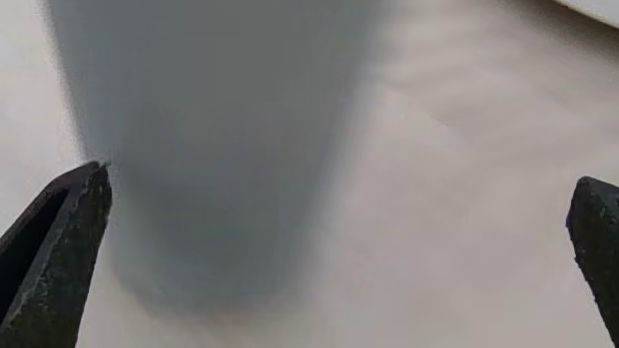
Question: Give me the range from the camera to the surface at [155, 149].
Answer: 13cm.

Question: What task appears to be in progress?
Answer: Possibly handling a grey, cup-like object

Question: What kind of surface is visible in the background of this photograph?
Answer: The background is a pale, off-white surface with faint, soft shading.

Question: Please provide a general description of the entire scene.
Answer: Two dark, pointed gripper fingers enter from the left and right edges of the view, above a pale surface. A blurred, grey, tapering shape with a rounded lower end extends down from the top, left of centre. Part of a white object with a curved edge is visible in the upper right corner.

